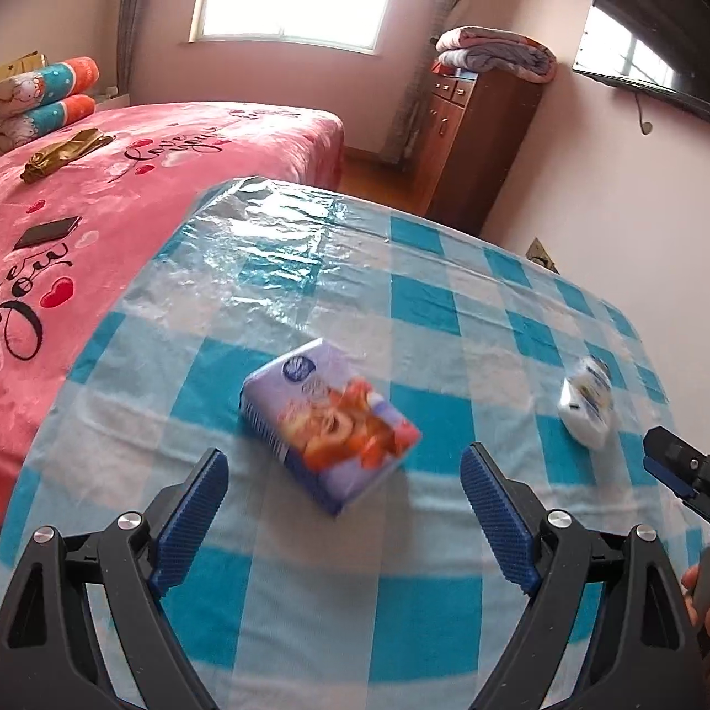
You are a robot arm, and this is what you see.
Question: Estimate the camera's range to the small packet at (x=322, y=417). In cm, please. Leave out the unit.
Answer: 14.5

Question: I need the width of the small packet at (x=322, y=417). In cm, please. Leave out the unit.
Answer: 7.3

